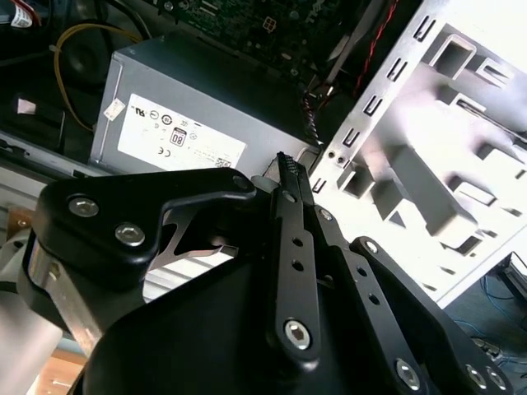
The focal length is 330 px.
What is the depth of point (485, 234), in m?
0.441
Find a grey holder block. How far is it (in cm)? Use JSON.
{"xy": [450, 224], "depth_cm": 25.6}
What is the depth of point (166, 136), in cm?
21.3
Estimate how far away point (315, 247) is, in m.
0.113
